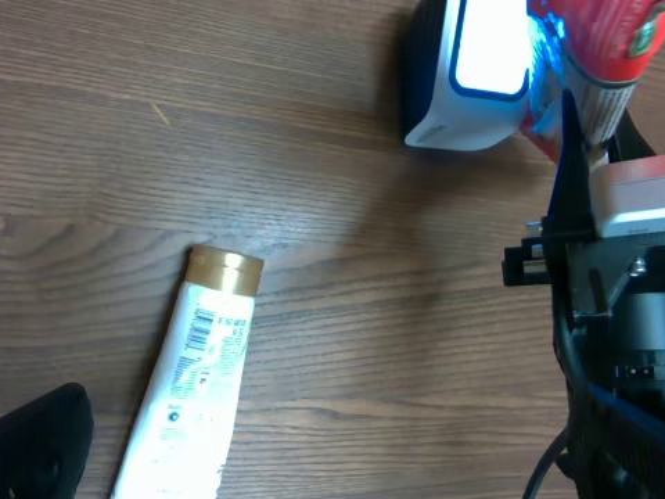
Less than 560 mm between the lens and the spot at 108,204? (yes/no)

Yes

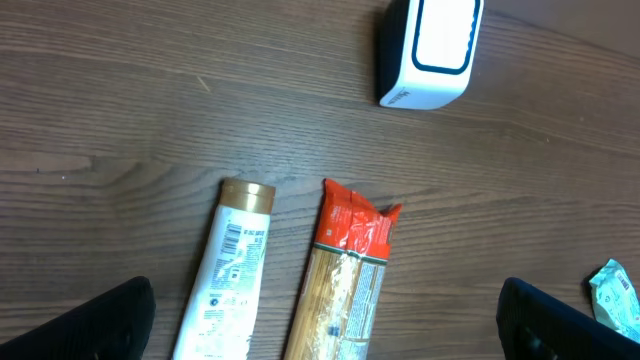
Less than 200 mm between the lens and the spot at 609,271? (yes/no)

No

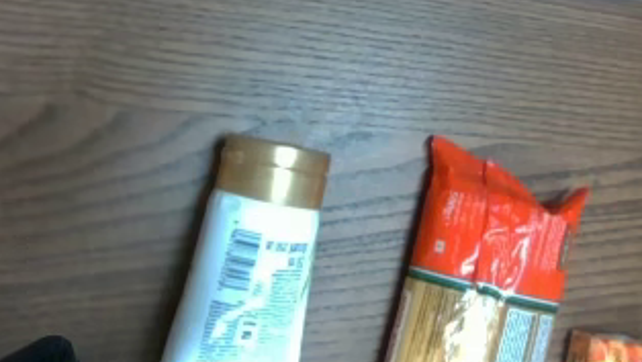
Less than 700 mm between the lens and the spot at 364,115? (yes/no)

Yes

